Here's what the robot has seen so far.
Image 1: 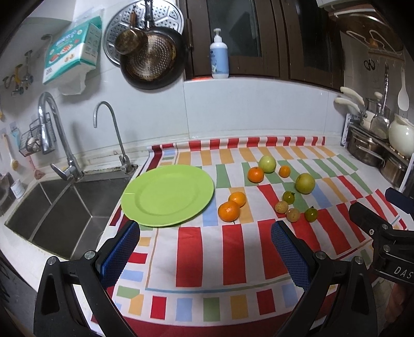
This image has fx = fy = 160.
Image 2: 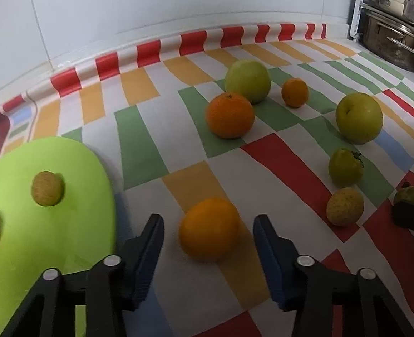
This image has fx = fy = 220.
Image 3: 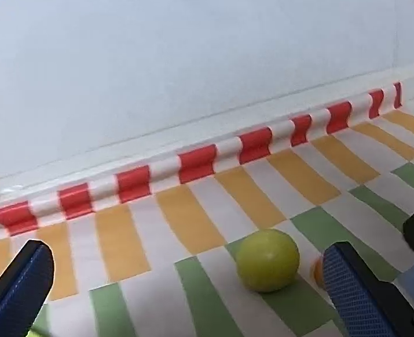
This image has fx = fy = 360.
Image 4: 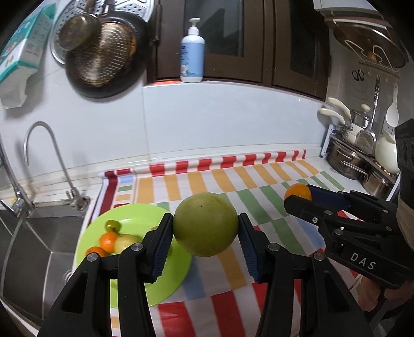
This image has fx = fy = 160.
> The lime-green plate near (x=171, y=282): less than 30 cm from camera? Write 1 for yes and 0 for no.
1
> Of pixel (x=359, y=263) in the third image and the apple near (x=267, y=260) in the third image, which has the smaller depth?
Pixel (x=359, y=263) in the third image
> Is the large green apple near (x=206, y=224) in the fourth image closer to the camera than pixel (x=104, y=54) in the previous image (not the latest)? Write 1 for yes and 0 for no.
1
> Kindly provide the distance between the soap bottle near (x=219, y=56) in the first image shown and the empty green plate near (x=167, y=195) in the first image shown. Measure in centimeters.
45.6 cm
